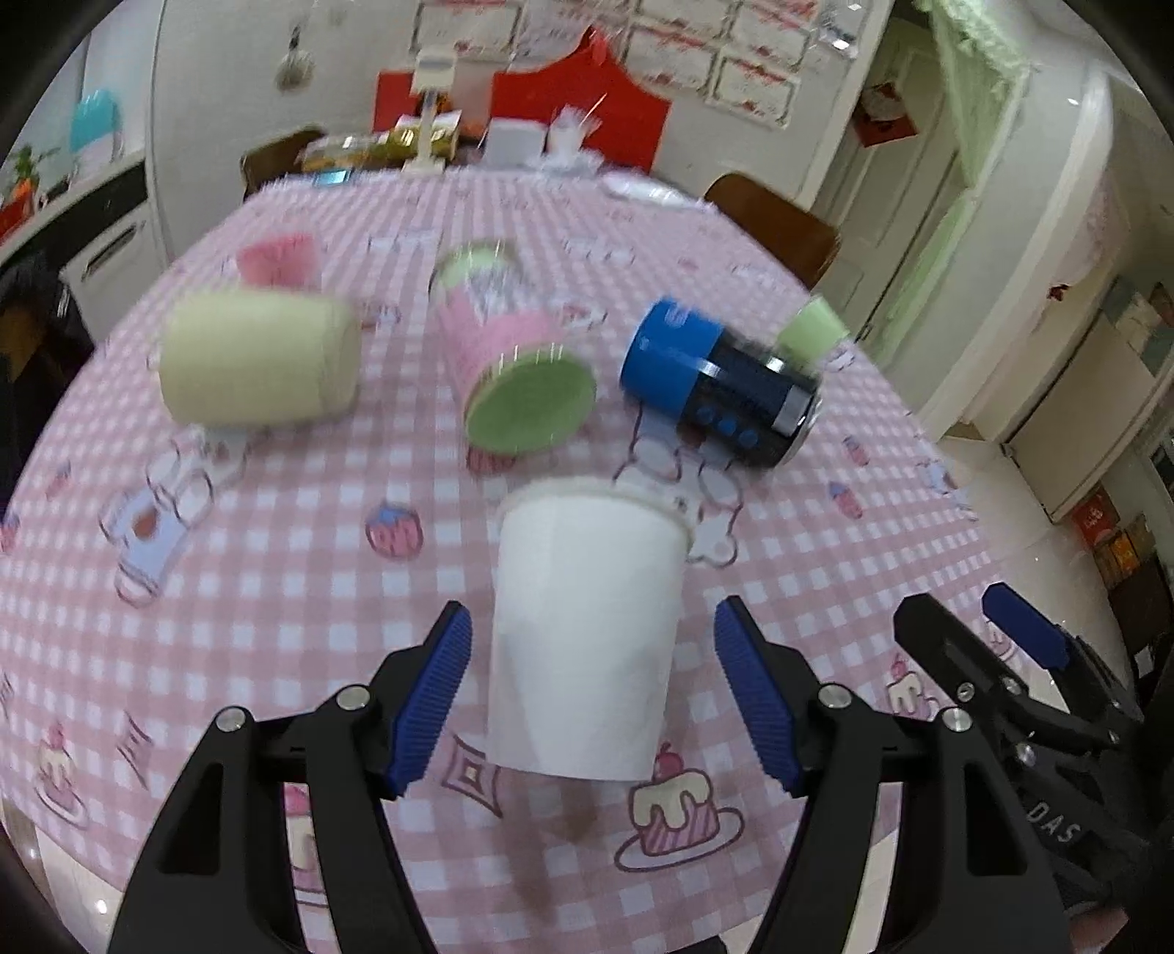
Input: If the arm adds an item to the left end of the row formed by the cream cup and the green lid, which one does it go next to, the green lid or the cream cup?
(1) the cream cup
(2) the green lid
Output: (1)
Input: Pulling the cream cup to centre it in the picture: is the trailing edge its left or right side?
(1) right
(2) left
Output: (2)
